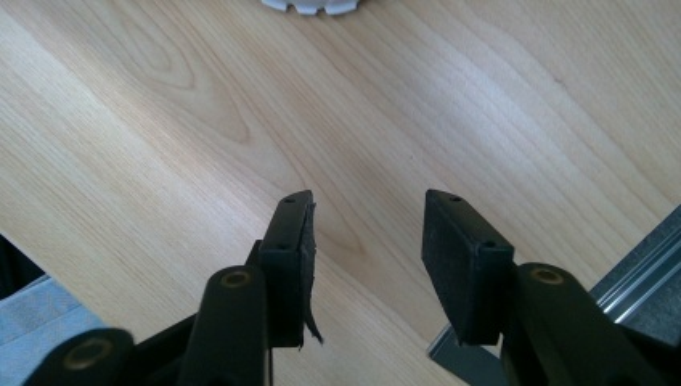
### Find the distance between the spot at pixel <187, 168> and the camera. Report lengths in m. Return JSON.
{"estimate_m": 0.171}

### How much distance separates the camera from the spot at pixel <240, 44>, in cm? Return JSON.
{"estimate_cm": 16.7}

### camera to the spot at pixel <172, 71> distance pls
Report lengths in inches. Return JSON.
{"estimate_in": 6.6}

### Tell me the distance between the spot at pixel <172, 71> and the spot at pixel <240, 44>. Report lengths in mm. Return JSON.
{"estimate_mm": 35}

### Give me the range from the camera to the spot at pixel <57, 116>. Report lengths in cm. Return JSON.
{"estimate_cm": 16.6}

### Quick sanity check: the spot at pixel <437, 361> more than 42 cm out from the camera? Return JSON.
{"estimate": false}

